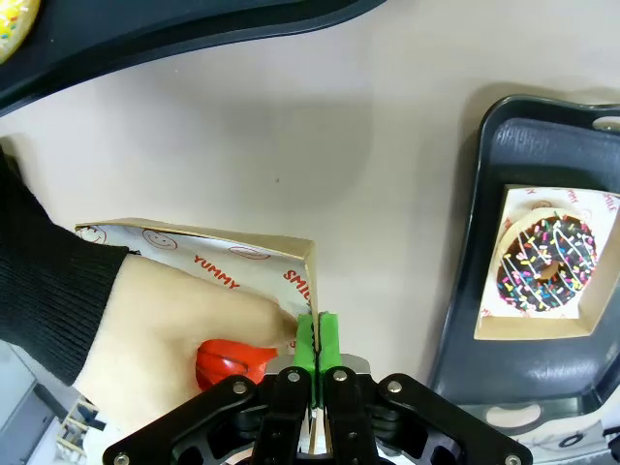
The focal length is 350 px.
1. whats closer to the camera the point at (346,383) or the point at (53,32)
the point at (346,383)
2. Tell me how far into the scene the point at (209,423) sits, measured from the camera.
0.084 meters
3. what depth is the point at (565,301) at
0.238 meters
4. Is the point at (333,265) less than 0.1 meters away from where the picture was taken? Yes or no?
no
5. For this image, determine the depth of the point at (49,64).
0.239 meters
